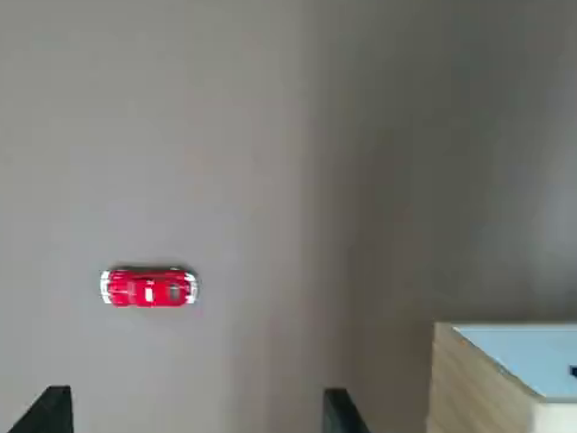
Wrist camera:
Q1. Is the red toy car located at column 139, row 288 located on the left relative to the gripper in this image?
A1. Yes.

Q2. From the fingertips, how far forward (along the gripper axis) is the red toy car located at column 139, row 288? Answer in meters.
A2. 0.41

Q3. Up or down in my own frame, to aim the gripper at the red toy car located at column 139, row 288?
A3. down

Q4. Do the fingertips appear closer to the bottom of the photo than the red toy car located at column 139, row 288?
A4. Yes.

